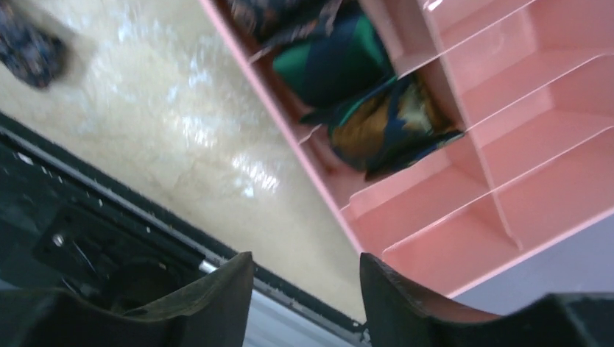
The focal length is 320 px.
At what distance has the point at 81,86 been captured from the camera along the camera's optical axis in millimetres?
260

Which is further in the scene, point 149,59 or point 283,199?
point 283,199

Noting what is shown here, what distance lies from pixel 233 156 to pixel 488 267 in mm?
240

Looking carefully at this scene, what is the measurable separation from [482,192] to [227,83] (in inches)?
9.02

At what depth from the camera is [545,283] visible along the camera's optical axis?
1.032 feet

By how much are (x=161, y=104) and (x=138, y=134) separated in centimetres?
3.5

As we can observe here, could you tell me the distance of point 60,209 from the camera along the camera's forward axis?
11.02 inches

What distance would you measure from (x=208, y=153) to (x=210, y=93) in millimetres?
53

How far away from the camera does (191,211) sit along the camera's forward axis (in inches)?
12.13

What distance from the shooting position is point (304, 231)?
329 millimetres

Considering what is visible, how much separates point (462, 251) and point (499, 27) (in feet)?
0.66

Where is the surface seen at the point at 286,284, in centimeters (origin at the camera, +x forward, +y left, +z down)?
(34.9, 2.2, 12.2)

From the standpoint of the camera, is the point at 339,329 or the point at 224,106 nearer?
the point at 224,106

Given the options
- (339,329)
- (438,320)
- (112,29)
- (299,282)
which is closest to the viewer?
(438,320)

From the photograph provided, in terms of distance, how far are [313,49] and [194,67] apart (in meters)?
0.12

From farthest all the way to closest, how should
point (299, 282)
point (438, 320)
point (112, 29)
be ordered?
point (299, 282)
point (112, 29)
point (438, 320)

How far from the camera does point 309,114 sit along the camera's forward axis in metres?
0.22

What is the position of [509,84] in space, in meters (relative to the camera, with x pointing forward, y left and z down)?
(0.267, -0.171, -0.076)

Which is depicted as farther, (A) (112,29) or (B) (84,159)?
(B) (84,159)

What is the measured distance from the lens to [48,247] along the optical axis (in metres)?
0.29

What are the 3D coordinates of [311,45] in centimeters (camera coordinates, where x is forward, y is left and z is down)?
(18.3, -0.2, -7.4)

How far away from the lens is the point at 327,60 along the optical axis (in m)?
0.19

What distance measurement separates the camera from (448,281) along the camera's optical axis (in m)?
0.27
